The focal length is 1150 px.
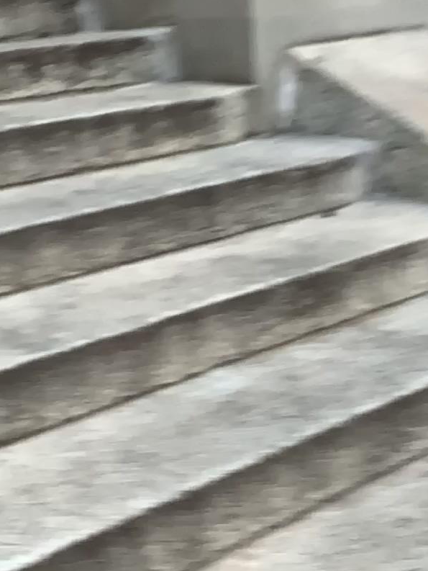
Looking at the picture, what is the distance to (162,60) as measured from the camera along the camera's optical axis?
10.2 ft

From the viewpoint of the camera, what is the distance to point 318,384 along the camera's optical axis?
2.09 meters

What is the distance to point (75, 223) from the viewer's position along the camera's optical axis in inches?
95.7

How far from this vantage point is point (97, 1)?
3.28m

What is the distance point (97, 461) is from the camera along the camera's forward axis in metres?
1.81

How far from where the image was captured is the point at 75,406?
6.29 ft

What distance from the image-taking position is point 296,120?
2976 millimetres

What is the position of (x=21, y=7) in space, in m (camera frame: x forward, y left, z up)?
(3.12, 0.53, 0.76)

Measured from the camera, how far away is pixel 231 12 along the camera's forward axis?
2980mm

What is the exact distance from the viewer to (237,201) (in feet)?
8.56
